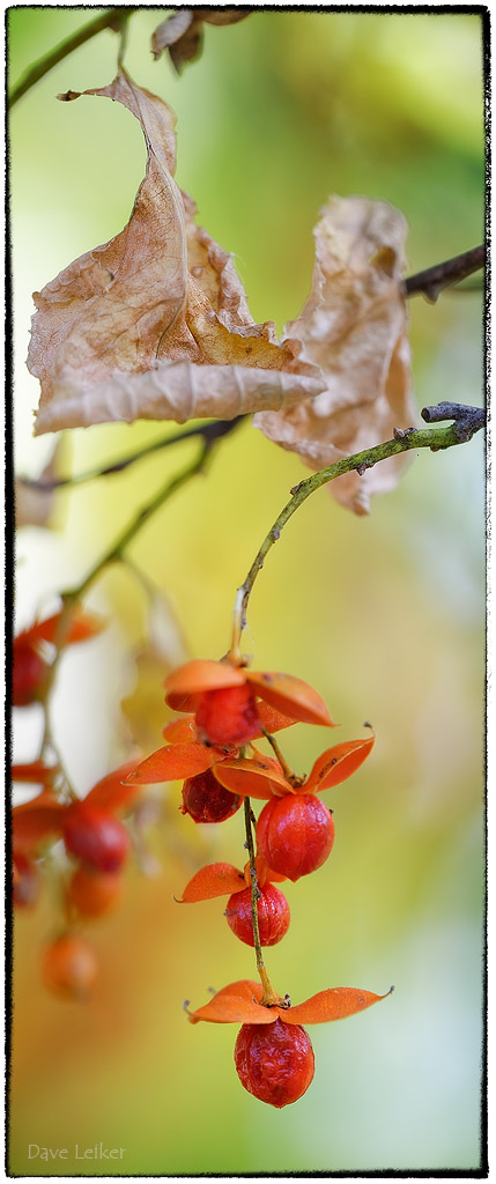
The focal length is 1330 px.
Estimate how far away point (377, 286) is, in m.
0.15
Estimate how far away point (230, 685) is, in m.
0.10
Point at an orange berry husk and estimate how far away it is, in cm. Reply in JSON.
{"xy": [303, 1013], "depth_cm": 10.6}
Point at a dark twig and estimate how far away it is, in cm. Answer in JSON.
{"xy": [361, 466], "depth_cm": 10.4}
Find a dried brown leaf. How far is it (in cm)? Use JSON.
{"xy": [156, 315], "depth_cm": 11.4}
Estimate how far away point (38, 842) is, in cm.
15.0
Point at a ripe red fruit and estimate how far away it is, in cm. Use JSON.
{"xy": [295, 834], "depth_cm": 10.2}
